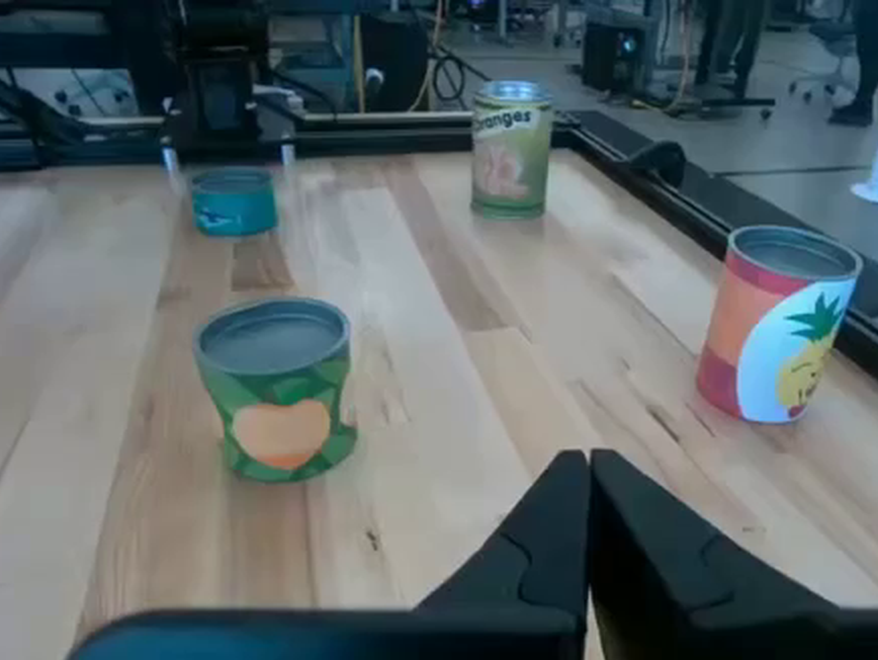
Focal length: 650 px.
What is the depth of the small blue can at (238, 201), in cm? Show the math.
Physical size ≈ 6.1 cm
Edges: (193, 208), (273, 196)
Size in the image = sqrt((273 - 193)^2 + (208 - 196)^2) = 81 px
Depth = focal length * physical size / size in the image = 650 * 6.1 / 81 = 49.0 cm
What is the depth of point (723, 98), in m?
4.857
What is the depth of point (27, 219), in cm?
51.0
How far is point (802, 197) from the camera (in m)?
3.497
